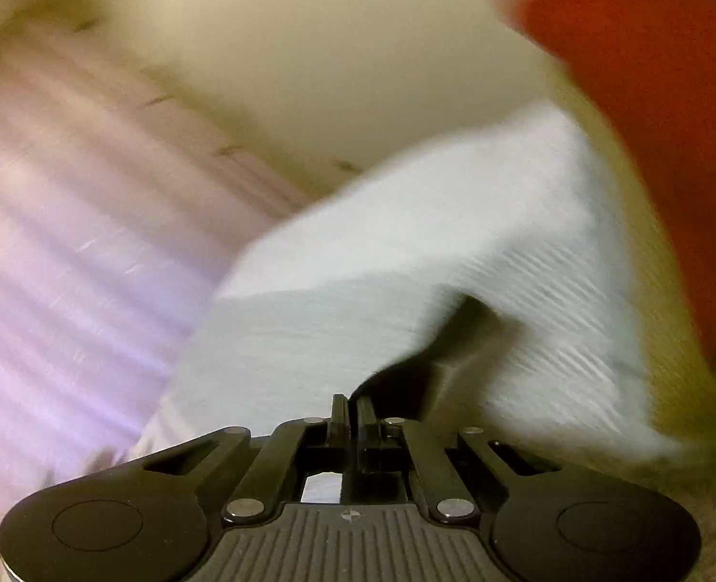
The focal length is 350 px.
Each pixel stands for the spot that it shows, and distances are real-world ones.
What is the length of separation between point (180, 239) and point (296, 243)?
0.922m

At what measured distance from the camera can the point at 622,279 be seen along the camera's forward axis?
0.166m

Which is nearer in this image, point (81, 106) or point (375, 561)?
point (375, 561)

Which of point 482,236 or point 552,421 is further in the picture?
point 482,236

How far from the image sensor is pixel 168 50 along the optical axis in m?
1.170

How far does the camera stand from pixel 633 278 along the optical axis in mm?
160

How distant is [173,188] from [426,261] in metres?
1.320

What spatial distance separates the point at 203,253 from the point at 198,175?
1.113 ft

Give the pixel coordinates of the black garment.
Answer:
[399, 379]

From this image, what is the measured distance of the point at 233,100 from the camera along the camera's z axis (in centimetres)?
136.1

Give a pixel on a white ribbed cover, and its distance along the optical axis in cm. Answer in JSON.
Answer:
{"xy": [399, 284], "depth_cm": 33.3}

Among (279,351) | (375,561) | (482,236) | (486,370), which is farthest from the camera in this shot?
(279,351)

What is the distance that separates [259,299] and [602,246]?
0.541 m

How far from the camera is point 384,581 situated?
38mm

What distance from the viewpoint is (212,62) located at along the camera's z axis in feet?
3.970

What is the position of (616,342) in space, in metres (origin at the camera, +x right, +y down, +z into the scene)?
(0.141, 0.025, 0.155)

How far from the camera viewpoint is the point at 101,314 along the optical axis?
1.095 m

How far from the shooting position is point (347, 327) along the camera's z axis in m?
0.363

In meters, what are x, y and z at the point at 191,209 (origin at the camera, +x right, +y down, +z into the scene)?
(-0.679, -0.345, 1.322)
